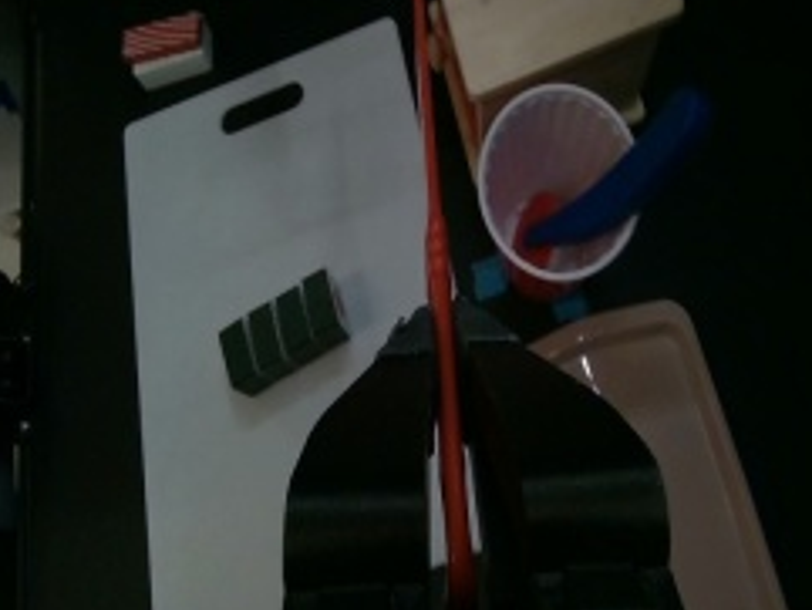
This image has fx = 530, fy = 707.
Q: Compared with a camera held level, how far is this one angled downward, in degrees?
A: 72
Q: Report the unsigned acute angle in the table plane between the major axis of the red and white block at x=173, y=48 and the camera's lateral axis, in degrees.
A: 7
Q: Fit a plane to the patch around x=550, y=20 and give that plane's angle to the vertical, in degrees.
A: 89
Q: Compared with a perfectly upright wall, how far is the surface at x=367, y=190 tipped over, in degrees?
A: 90
